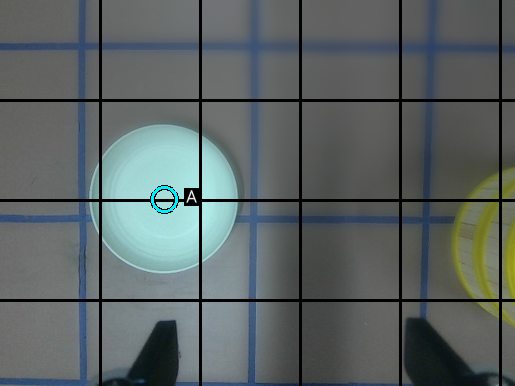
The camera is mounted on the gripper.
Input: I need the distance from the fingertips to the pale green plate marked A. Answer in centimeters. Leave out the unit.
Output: 39.4
